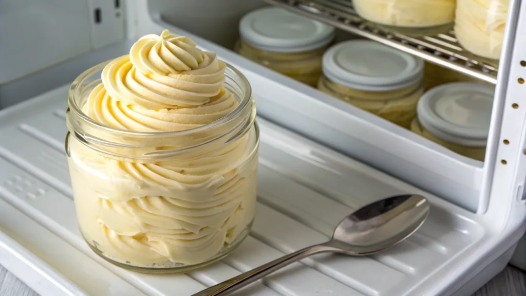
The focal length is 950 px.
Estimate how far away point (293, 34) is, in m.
0.604
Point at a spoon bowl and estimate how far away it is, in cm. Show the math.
Position in the image: (380, 225)
Opposite edges: (333, 244), (429, 204)
Apparent span = √((429 − 333)² + (244 − 204)²) = 104 px
Real span ≈ 5.1 cm
Depth = focal length × real span / apparent span = 950 × 5.1 / 104 = 46.6 cm
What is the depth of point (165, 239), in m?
0.426
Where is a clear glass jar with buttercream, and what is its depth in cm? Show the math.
Position in the image: (162, 161)
Opposite edges: (158, 36), (167, 272)
Apparent span = √((167 − 158)² + (272 − 36)²) = 236 px
Real span ≈ 10.5 cm
Depth = focal length × real span / apparent span = 950 × 10.5 / 236 = 42.3 cm
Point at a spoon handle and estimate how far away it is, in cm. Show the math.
Position in the image: (262, 271)
Opposite edges: (192, 295), (327, 244)
Apparent span = √((327 − 192)² + (295 − 244)²) = 144 px
Real span ≈ 6.5 cm
Depth = focal length × real span / apparent span = 950 × 6.5 / 144 = 42.9 cm
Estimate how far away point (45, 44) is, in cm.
57.1
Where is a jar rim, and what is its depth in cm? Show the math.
Position in the image: (107, 128)
Opposite edges: (68, 103), (244, 108)
Apparent span = √((244 − 68)² + (108 − 103)²) = 176 px
Real span ≈ 8.0 cm
Depth = focal length × real span / apparent span = 950 × 8.0 / 176 = 43.2 cm
